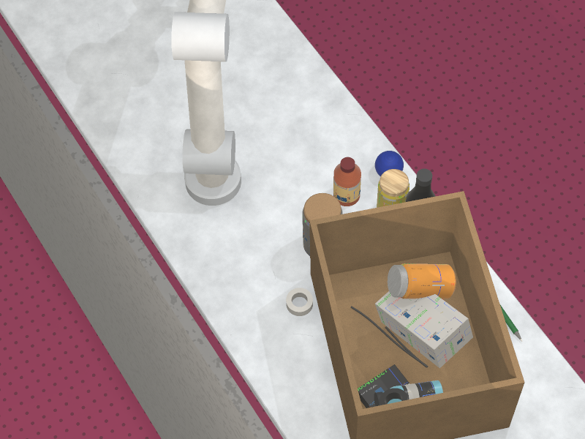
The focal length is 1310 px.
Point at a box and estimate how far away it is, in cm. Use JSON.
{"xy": [426, 325], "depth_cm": 241.2}
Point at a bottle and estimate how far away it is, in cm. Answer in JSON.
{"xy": [346, 182], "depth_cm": 264.8}
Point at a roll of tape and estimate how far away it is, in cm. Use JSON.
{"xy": [296, 294], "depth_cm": 261.1}
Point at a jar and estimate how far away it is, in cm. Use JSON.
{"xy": [421, 280], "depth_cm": 243.0}
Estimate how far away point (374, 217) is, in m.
2.48
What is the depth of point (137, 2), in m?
3.01
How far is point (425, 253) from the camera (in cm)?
264.9
